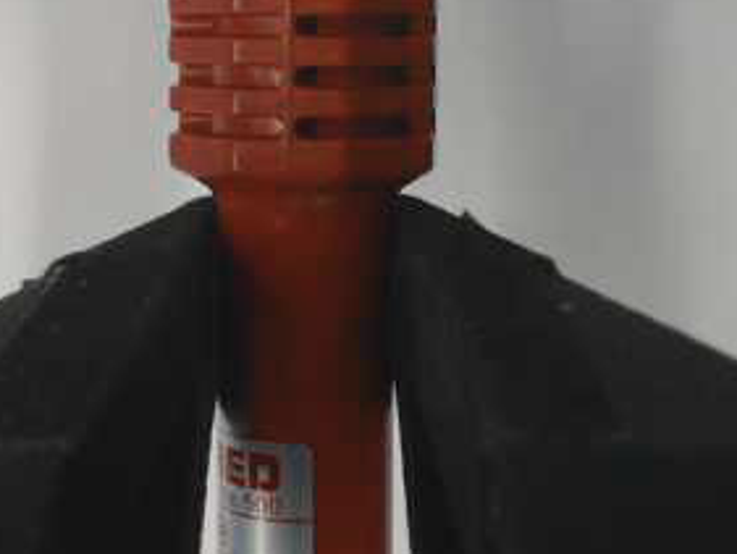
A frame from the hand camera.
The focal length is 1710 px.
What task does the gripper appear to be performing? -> Grasping an object
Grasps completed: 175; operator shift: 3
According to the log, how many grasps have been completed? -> 175 grasps
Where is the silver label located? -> The silver label is on the lower part of the red object.
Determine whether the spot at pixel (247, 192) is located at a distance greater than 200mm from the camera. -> no
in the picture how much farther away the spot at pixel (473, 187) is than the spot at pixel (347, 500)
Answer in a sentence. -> The distance from the camera to the spot at pixel (473, 187) minus the distance to the spot at pixel (347, 500) comes out to 66mm.
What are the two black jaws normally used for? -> Gripping and holding objects
